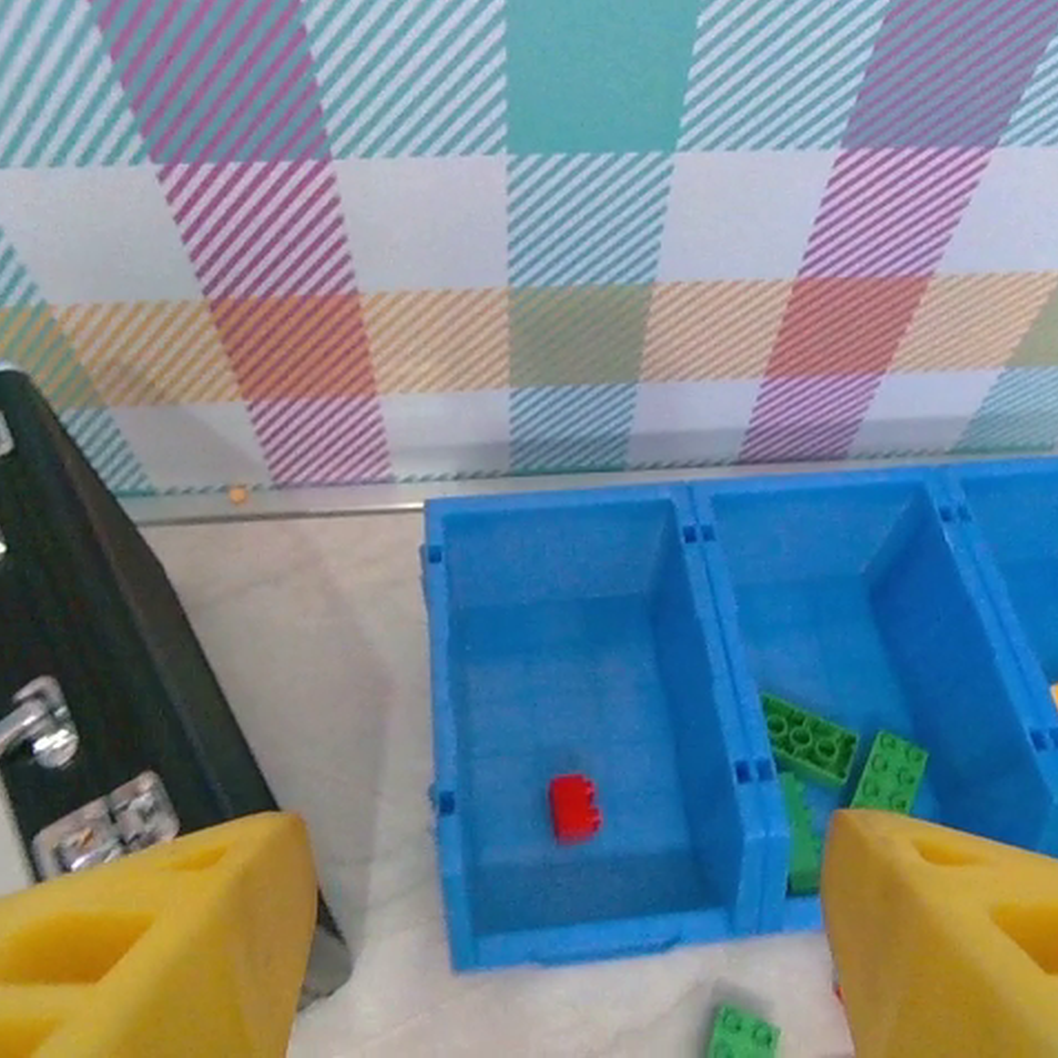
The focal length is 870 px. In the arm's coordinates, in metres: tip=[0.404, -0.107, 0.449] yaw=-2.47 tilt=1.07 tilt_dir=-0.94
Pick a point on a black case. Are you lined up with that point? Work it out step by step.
Black case: pixel (76, 608)
Going straight down, the gripper lands: below the image
Error right in the image: about -0.175 m
Error up in the image: about 0.144 m
Image right, in the arm's axes = (cos(yaw), sin(yaw)) = (cos(-2.47), sin(-2.47)) = (-0.783, -0.622)
Image up, in the arm's axes = (-sin(yaw), cos(yaw)) = (0.622, -0.783)
Move = error right * image right + error up * image up = -0.175 * (-0.783, -0.622) + 0.144 * (0.622, -0.783) = (0.227, -0.004) m
New position = tip + move = (0.404, -0.107) + (0.227, -0.004) = (0.631, -0.111) m
Distance to move = sqrt(0.227^2 + (-0.004)^2) = 0.227 m
Lined up (within 0.02 m)? 0.227 >= 0.02, so no
